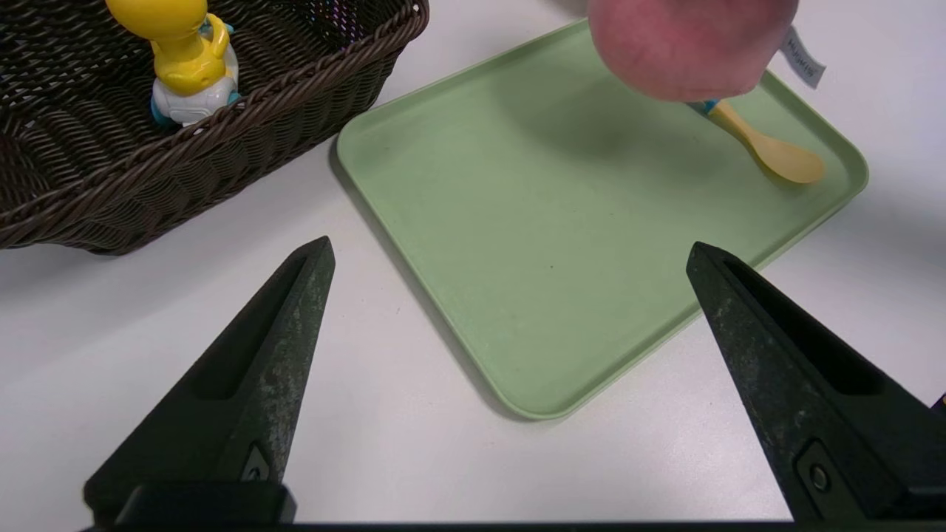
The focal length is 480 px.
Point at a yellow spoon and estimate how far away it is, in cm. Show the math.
Location: (780, 156)
Opposite edges: (708, 112), (819, 178)
Size in pixels = √((819 − 708)² + (178 − 112)²) = 129 px
True size ≈ 10.5 cm
Depth = focal length × true size ÷ size in pixels = 480 × 10.5 ÷ 129 = 39.1 cm
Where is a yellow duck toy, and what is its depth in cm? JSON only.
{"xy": [188, 35], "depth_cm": 29.2}
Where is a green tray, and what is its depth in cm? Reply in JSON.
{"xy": [547, 183], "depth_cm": 37.5}
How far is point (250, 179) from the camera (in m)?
0.35
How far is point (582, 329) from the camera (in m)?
0.33
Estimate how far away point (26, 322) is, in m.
0.30
